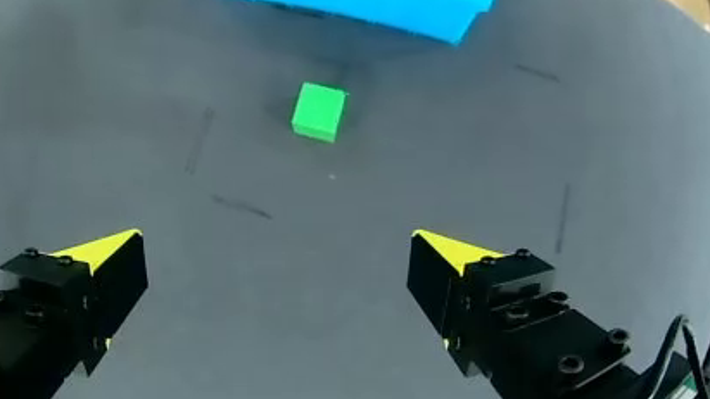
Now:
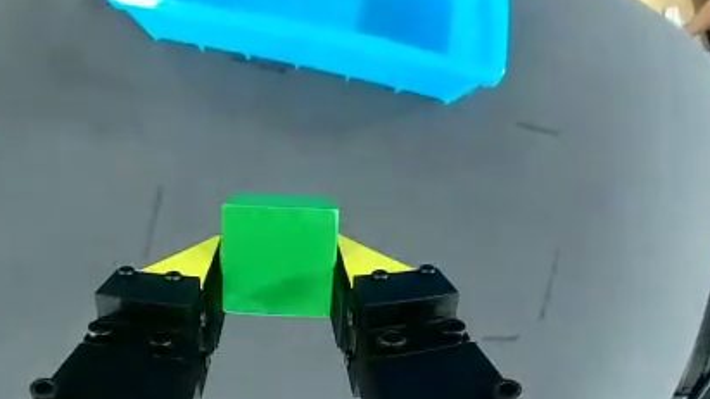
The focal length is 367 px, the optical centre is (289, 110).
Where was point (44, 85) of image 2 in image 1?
[108, 32]
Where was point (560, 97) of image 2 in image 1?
[560, 51]
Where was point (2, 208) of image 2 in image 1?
[53, 137]
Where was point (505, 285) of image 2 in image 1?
[520, 215]
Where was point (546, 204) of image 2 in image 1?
[554, 142]
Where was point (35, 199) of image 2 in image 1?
[88, 127]
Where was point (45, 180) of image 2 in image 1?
[101, 109]
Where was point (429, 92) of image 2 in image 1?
[440, 35]
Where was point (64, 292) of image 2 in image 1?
[103, 213]
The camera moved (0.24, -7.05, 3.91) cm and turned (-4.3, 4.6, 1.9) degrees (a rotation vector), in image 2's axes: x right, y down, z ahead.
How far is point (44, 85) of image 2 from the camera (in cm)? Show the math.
In image 1: (108, 32)
Lens distortion: too large to triangulate
Depth ≈ 25.2 cm
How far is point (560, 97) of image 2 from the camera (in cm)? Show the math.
In image 1: (560, 51)
Lens distortion: too large to triangulate
Depth ≈ 23.7 cm
